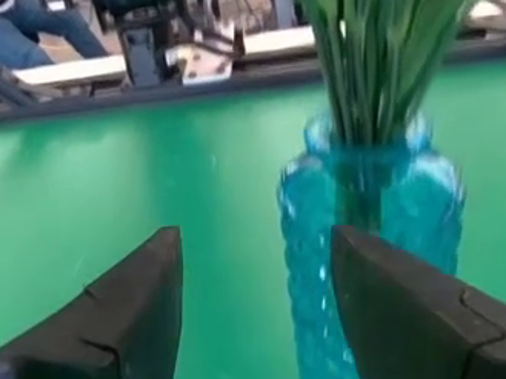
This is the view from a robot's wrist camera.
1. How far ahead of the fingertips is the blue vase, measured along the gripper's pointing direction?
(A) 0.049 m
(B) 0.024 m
B
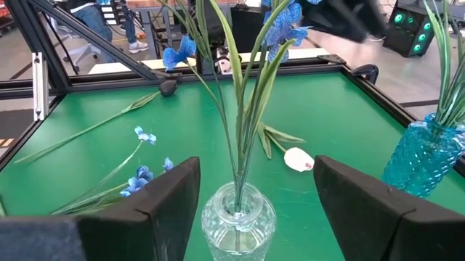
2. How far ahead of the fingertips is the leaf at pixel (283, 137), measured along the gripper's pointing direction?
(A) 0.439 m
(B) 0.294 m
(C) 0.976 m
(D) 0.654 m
B
